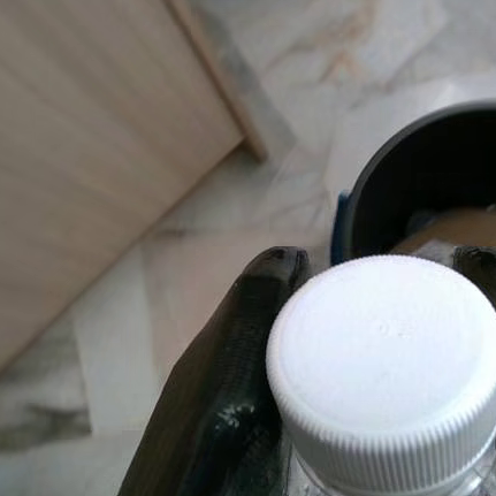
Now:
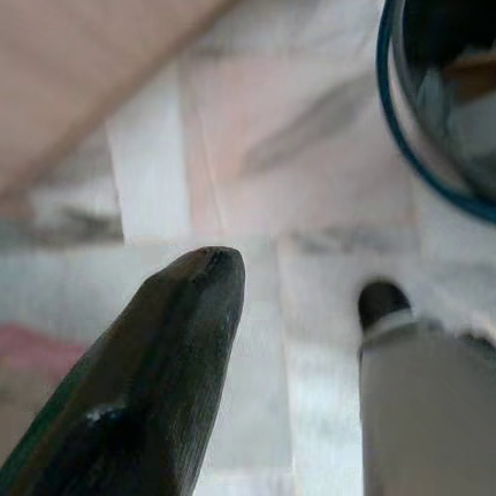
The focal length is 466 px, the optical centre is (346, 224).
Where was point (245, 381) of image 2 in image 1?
out of view
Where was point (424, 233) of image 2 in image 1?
hidden
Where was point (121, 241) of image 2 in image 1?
[88, 433]
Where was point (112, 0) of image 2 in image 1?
[79, 228]
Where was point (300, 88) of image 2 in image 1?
hidden
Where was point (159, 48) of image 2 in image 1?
[123, 247]
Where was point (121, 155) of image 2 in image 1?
[87, 343]
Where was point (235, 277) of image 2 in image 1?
on the gripper
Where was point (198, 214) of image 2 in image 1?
hidden
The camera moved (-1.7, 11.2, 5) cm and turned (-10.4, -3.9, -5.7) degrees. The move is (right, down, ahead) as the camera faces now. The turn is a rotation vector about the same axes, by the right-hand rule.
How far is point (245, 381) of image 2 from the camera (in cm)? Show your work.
In image 1: out of view, so can't triangulate
Depth by eye ≈ 62.4 cm
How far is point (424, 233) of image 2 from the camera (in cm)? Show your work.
In image 1: hidden, so can't triangulate
Depth by eye ≈ 62.7 cm
